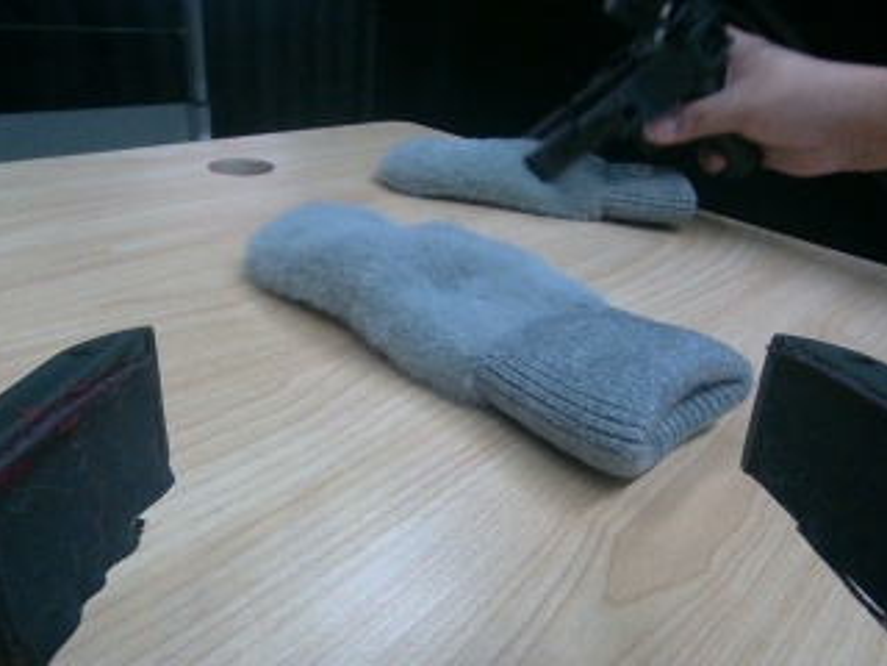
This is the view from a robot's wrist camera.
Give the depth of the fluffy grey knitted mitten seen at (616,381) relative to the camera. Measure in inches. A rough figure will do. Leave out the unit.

7

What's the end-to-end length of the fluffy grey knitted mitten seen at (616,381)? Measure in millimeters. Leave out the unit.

208

